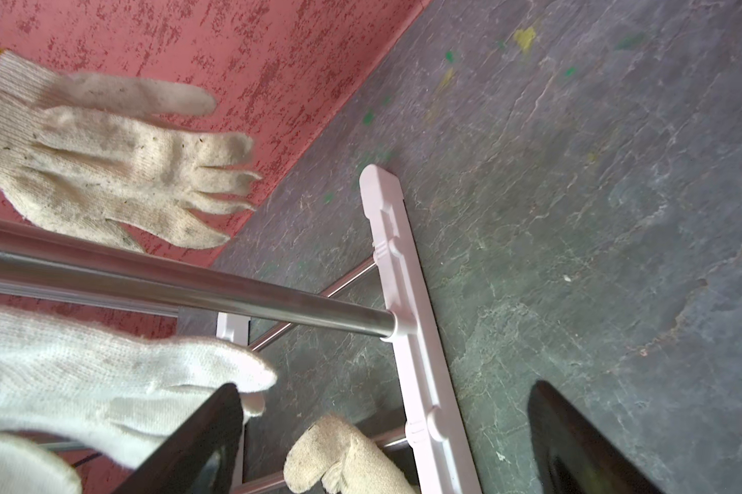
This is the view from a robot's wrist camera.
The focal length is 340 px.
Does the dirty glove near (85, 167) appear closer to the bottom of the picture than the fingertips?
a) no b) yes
a)

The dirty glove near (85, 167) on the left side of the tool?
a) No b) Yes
b)

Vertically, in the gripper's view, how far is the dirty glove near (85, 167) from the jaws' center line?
up by 0.7 cm

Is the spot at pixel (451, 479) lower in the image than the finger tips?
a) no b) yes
b)

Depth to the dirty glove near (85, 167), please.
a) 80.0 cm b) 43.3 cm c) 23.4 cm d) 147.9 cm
c)

